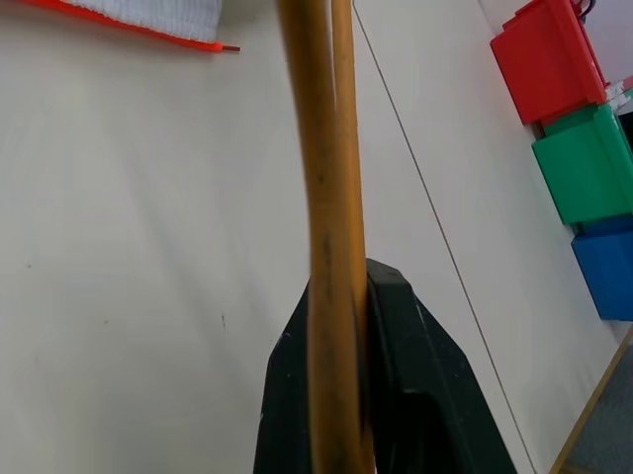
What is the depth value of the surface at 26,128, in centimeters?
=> 15.1 centimeters.
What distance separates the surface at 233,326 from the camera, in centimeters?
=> 18.5 centimeters.
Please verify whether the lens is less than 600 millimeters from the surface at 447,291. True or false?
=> True.
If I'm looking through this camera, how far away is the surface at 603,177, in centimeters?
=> 38.5 centimeters.
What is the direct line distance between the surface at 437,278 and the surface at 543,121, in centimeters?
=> 25.9 centimeters.
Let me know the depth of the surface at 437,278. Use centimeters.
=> 28.6 centimeters.
